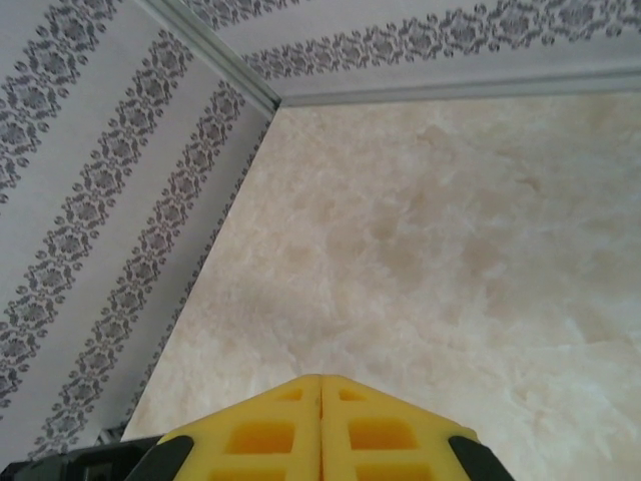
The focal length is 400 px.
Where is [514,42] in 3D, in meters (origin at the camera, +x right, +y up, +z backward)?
(0.225, 0.235, -0.453)

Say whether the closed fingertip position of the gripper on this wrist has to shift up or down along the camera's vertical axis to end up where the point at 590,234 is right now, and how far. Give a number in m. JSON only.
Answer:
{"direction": "up", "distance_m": 0.045}

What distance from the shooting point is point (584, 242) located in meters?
0.375

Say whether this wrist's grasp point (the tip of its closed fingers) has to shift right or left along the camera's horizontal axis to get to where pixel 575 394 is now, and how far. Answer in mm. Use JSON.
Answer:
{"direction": "right", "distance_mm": 219}

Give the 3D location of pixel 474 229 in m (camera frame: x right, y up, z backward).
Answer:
(0.174, 0.017, -0.446)

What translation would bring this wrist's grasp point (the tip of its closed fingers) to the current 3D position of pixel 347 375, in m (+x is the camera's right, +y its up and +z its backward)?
(0.031, -0.122, -0.382)

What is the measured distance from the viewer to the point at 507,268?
0.409 m

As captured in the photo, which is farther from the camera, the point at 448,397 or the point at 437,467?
the point at 448,397

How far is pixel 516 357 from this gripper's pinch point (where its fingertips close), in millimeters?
344

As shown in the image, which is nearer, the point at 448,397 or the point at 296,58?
the point at 448,397

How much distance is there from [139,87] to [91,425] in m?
0.616

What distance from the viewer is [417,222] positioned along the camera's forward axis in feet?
1.624

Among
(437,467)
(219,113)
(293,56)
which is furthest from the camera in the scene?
(219,113)

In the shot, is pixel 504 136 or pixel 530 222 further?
pixel 504 136

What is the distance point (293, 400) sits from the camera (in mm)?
78

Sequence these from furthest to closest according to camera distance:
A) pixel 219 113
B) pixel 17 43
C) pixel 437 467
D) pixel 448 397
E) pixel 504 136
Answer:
pixel 219 113, pixel 17 43, pixel 504 136, pixel 448 397, pixel 437 467

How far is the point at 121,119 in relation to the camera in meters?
0.656

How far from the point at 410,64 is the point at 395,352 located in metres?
0.401

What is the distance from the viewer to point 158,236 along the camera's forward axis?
2.439 ft

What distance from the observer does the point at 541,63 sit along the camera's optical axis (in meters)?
0.464

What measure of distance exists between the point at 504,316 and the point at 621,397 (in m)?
0.111

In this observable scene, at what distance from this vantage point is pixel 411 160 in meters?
0.538

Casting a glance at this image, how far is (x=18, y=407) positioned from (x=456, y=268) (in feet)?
2.332

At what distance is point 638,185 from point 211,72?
2.271 ft

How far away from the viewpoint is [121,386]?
0.749 meters

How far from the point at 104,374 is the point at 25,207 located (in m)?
0.327

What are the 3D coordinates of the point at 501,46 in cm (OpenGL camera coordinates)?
(21.6, 23.7, -46.7)
